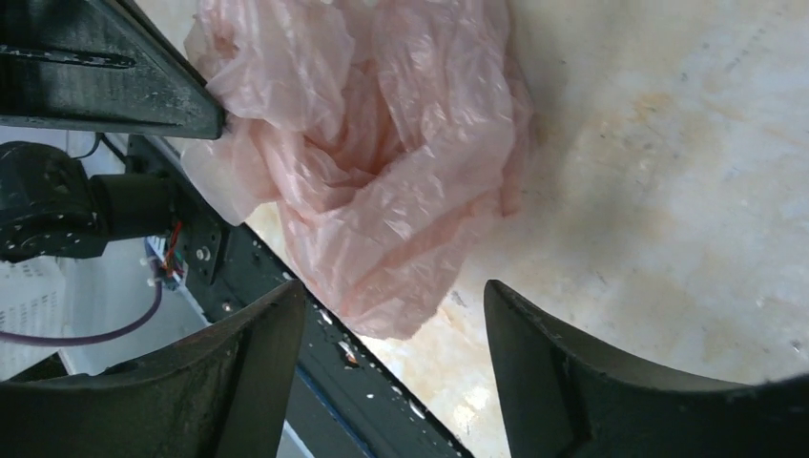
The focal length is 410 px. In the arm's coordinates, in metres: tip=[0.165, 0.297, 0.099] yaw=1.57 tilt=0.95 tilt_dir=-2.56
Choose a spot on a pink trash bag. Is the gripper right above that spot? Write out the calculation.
Pink trash bag: at (372, 94)
Going straight down, the gripper lands at: (419, 280)
Error right in the picture ≈ -0.025 m
Error up in the picture ≈ 0.073 m
Picture right, in the arm's axes = (cos(yaw), sin(yaw)) = (cos(1.57), sin(1.57)) = (0.001, 1.000)
Picture up, in the arm's axes = (-sin(yaw), cos(yaw)) = (-1.000, 0.001)
Move = error right * picture right + error up * picture up = -0.025 * (0.001, 1.000) + 0.073 * (-1.000, 0.001) = (-0.073, -0.025) m
Target = tip + move = (0.165, 0.297) + (-0.073, -0.025) = (0.092, 0.272) m
Length of the move = sqrt((-0.073)^2 + (-0.025)^2) = 0.077 m
Lined up (within 0.02 m)? 0.077 >= 0.02, so no
